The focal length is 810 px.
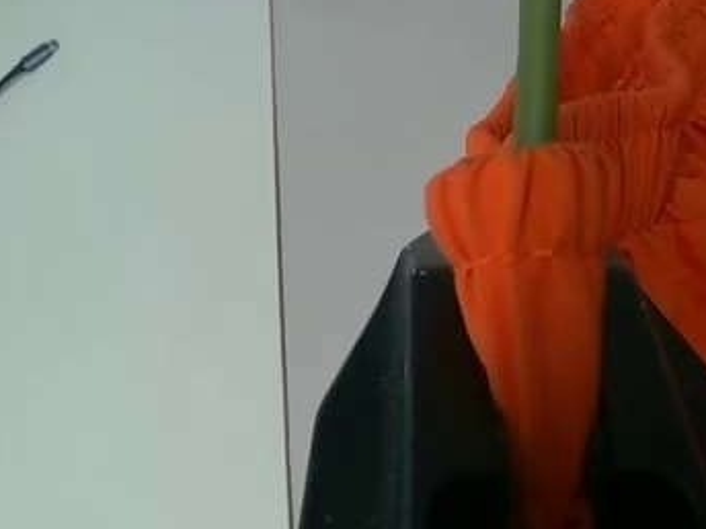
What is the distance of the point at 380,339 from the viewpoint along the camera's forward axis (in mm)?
69

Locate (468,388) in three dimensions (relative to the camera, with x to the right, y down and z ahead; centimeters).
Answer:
(0.9, 0.9, 6.2)

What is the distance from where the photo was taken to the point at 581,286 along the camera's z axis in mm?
64

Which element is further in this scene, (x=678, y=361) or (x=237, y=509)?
(x=237, y=509)

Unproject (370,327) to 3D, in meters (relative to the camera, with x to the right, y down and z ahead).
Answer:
(0.002, 0.005, 0.070)

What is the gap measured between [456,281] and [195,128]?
0.373 metres

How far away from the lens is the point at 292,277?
35.3cm

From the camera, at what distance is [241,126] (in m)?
0.404

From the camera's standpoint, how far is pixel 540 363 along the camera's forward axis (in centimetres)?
6.3

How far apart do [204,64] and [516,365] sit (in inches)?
15.79

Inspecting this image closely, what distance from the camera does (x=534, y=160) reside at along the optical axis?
63 millimetres

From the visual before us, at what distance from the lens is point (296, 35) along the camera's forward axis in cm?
40.3

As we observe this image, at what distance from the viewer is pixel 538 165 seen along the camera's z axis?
0.063m

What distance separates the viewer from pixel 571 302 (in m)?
0.064

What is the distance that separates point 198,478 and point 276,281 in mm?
87

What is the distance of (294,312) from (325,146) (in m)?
0.077

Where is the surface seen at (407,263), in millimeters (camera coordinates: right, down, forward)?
(5, 0, 72)

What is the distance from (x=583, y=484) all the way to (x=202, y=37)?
0.418 meters

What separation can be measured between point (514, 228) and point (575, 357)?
0.037 feet

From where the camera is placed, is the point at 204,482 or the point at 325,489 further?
the point at 204,482
